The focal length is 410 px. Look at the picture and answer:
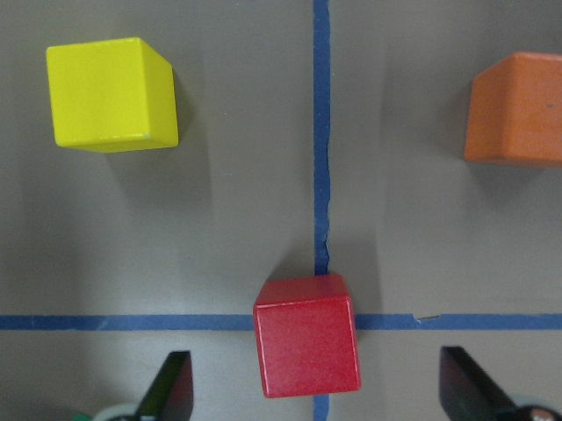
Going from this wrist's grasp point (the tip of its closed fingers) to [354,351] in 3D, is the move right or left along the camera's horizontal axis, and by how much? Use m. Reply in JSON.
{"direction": "right", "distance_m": 0.023}

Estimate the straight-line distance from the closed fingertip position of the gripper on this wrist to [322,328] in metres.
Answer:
0.04

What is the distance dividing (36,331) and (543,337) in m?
0.32

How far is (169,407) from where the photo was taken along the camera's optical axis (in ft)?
0.39

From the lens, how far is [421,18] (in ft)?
0.77

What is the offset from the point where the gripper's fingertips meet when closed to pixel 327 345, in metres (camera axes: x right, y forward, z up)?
(0.010, 0.039, -0.008)

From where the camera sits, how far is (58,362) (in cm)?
26.1

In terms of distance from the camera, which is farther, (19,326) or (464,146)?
(19,326)

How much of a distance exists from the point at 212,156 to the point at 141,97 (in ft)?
0.19

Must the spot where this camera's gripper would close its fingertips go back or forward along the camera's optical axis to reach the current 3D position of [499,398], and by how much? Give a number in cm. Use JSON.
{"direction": "back", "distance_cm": 5.0}

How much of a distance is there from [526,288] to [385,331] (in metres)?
0.09

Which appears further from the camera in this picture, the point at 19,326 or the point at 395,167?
the point at 19,326

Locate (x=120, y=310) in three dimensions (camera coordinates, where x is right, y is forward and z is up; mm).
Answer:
(-102, 257, -63)

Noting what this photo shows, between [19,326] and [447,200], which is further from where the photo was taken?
[19,326]

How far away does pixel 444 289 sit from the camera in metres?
0.24

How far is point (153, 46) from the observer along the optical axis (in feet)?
0.80

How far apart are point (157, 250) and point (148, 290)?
0.086 ft

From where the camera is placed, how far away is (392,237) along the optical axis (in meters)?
0.24

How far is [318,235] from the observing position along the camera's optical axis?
0.808 ft

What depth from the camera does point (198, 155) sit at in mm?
246

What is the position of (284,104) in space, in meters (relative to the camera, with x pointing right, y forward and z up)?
(0.001, 0.241, 0.063)

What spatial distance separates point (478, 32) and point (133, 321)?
26.9 centimetres

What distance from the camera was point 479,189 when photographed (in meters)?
0.24

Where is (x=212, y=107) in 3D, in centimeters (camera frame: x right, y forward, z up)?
(-4.2, 24.3, 6.2)

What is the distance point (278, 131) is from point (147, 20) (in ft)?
0.34
